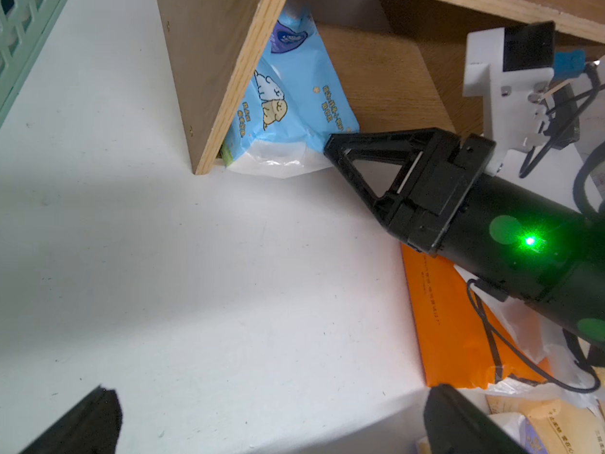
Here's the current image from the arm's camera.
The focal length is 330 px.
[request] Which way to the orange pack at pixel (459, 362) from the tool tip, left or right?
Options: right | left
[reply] right
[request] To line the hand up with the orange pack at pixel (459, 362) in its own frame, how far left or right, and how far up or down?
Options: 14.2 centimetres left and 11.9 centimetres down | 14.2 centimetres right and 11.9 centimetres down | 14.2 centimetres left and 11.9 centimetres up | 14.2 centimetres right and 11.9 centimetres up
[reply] 14.2 centimetres right and 11.9 centimetres down
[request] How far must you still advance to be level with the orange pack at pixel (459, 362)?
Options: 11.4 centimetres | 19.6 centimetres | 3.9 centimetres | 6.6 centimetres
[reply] 11.4 centimetres
